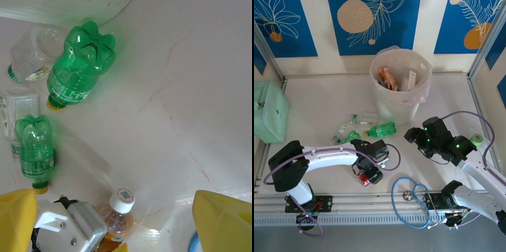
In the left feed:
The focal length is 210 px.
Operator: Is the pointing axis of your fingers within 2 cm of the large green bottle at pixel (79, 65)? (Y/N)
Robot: N
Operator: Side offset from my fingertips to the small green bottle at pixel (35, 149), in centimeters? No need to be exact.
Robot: left 13 cm
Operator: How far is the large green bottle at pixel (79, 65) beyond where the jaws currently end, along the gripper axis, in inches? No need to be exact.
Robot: 7 in
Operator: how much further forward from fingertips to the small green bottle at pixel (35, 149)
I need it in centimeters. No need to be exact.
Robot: 23 cm
